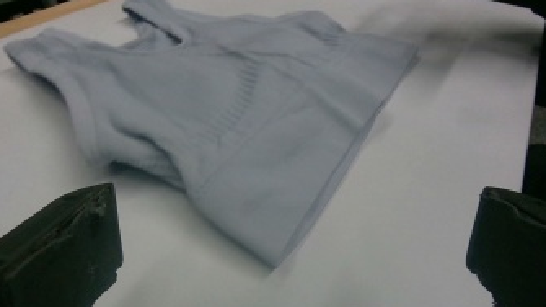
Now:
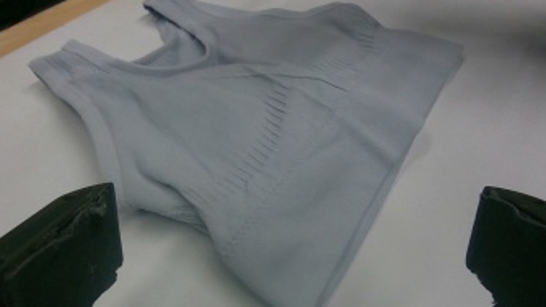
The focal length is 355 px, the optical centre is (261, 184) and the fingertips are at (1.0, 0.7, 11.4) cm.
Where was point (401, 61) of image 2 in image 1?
[364, 56]
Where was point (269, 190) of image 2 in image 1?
[241, 143]
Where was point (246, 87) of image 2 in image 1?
[220, 62]
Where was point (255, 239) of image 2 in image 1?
[227, 183]
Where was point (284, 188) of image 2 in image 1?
[255, 142]
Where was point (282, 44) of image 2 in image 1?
[254, 39]
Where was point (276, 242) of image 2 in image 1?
[248, 188]
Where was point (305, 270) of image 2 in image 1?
[276, 214]
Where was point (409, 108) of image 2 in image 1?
[373, 87]
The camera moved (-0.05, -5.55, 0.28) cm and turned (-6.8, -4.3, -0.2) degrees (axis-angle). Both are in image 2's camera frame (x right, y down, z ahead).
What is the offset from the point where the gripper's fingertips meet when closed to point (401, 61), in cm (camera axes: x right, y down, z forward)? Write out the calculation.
In image 1: (364, 56)
Lens distortion: small
Without the rotation = (364, 56) rotated by (6.8, 4.3, 0.2) degrees = (401, 2)
Shift in y = 2 - 61 = -59 px
Pixels from centre = 2 - 184 = -182 px
Depth = (focal length * move down - pixels from centre * move ahead) / shift = (355 * (-5.55) - (-182) * 0.28) / (-59) = (-1970.25 - (-50.96)) / (-59) = -1919.29 / (-59) = 32.5 cm
Right of the camera ~ 13.0 cm
Down from the camera ~ -11.4 cm
From the fingertips = (right, down, depth) - fingertips = (13.0, -11.4, 32.5) - (1.0, 0.7, 11.4) = (12.0, -12.1, 21.1) cm
If I closed now, would that point be between the fingertips? no
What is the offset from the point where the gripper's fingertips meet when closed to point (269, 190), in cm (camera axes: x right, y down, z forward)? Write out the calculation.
In image 1: (241, 143)
Lens distortion: small
Without the rotation = (241, 143) rotated by (6.8, 4.3, 0.2) degrees = (268, 100)
Shift in y = 100 - 190 = -90 px
Pixels from centre = 100 - 184 = -84 px
Depth = (focal length * move down - pixels from centre * move ahead) / shift = (355 * (-5.55) - (-84) * 0.28) / (-90) = (-1970.25 - (-23.52)) / (-90) = -1946.73 / (-90) = 21.6 cm
Right of the camera = (x - centre x) * depth / focal length = (269 - 261) * 21.6 / 355 = 0.5 cm
Down from the camera = (y - centre y) * depth / focal length = (190 - 184) * 21.6 / 355 = 0.4 cm
From the fingertips = (right, down, depth) - fingertips = (0.5, 0.4, 21.6) - (1.0, 0.7, 11.4) = (-0.5, -0.3, 10.2) cm
If I closed now, would that point be between the fingertips? no
